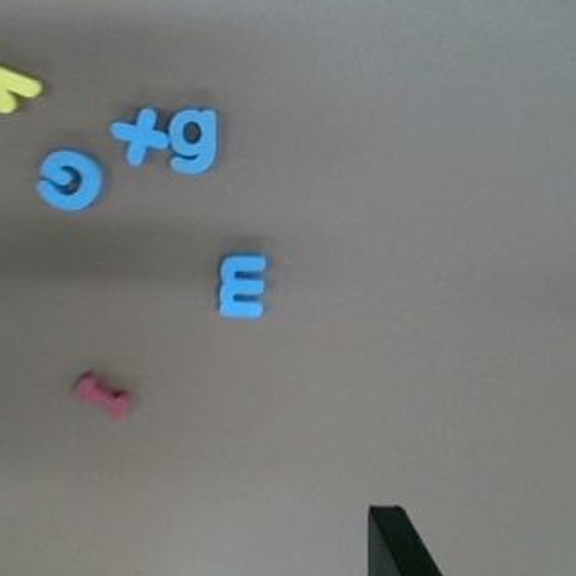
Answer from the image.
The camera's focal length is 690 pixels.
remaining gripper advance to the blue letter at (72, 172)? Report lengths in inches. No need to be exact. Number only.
8
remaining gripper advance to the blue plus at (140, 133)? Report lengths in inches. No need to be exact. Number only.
8
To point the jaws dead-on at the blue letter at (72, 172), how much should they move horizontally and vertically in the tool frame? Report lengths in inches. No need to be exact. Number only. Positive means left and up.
2, 3
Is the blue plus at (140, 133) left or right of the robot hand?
left
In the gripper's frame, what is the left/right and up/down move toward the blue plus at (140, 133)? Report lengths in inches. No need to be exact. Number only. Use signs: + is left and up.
1, 4
